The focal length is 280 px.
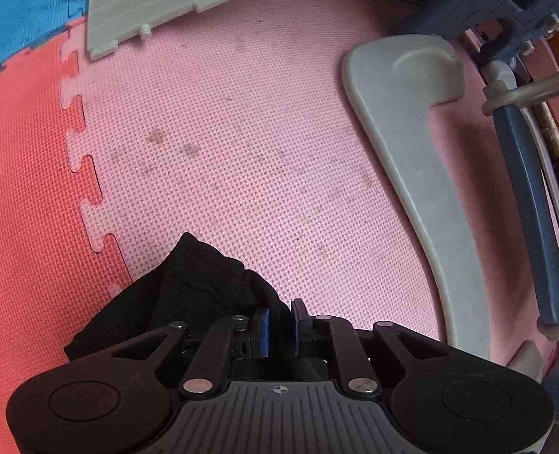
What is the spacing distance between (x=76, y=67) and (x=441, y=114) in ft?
1.488

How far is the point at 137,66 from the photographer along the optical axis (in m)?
0.209

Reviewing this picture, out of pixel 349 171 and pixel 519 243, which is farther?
pixel 519 243

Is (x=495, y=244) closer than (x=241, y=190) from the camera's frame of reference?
No

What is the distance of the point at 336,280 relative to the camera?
8.99 inches

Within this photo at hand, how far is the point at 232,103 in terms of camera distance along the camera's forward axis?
0.759ft

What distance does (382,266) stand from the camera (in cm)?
24.6

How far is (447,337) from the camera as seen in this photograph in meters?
0.262

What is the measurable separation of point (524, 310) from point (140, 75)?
2.074 ft

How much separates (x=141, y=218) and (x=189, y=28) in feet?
0.681

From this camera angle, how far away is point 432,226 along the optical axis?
26.6cm

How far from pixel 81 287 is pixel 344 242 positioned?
21.4 cm

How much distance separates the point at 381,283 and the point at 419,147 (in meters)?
0.160

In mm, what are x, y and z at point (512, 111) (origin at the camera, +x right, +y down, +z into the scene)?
(314, -162, 264)

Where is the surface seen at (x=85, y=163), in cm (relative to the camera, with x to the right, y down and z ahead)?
(-15.2, -5.1, 18.2)

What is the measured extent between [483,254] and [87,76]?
19.86 inches

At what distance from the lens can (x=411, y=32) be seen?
1.025ft

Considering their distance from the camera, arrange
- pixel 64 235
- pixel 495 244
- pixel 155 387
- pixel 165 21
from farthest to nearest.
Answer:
pixel 495 244 → pixel 165 21 → pixel 64 235 → pixel 155 387

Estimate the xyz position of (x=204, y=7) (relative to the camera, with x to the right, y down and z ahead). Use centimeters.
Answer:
(-7.7, -22.3, 21.7)

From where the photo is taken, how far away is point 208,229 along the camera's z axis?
0.204 m

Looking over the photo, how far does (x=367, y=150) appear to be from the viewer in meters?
0.270

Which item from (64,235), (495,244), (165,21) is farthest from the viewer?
(495,244)

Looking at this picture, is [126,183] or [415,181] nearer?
[126,183]
